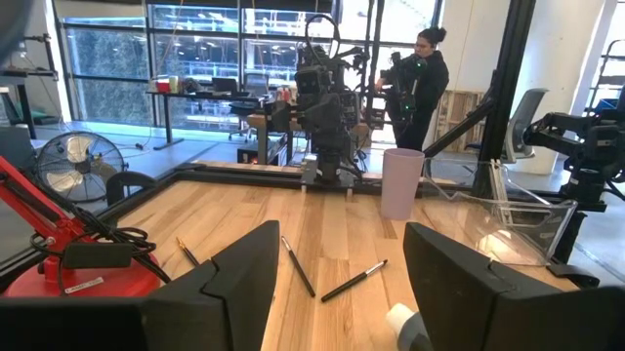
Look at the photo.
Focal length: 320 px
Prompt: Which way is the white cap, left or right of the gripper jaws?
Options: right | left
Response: right

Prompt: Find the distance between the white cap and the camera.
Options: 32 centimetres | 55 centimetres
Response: 32 centimetres

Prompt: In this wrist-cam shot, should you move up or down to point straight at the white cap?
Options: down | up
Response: down

